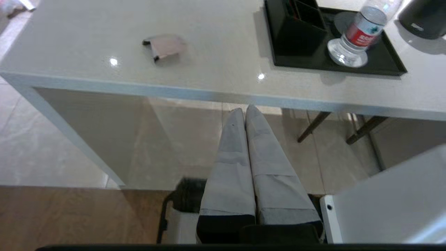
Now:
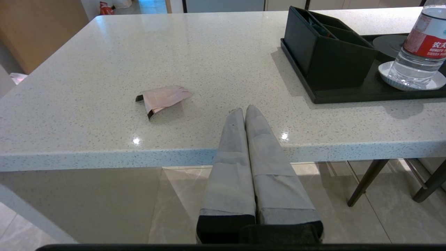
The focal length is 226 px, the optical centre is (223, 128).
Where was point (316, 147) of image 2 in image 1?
[267, 97]
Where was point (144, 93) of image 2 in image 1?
[151, 40]
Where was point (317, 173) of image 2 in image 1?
[280, 113]
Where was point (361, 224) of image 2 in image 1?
[303, 156]
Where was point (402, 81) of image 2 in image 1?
[340, 57]
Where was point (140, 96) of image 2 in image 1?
[148, 42]
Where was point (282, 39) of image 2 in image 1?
[265, 1]
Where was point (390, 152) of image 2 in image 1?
[313, 107]
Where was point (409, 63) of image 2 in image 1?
[345, 46]
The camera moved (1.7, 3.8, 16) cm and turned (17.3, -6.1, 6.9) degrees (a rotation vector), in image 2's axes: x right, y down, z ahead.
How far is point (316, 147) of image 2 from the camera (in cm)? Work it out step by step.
Match in image 1: (267, 97)
Lens distortion: small
Without the rotation = (267, 97) rotated by (-17.3, 6.1, -6.9) degrees = (293, 159)
Disparity in x = 293 - 316 = -23 px
Pixels from centre = 293 - 223 = 70 px
Depth = (focal length * move right - pixels from centre * move ahead) / disparity = (226 * 1.7 - 70 * 16) / (-23) = (384.2 - 1120) / (-23) = -735.8 / (-23) = 32.0 cm
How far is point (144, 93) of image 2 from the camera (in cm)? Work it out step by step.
Match in image 1: (151, 40)
Lens distortion: small
Without the rotation = (151, 40) rotated by (-17.3, 6.1, -6.9) degrees = (175, 120)
Disparity in x = 175 - 144 = 31 px
Pixels from centre = 175 - 223 = -48 px
Depth = (focal length * move right - pixels from centre * move ahead) / disparity = (226 * 1.7 - (-48) * 16) / 31 = (384.2 - (-768)) / 31 = 1152.2 / 31 = 37.2 cm
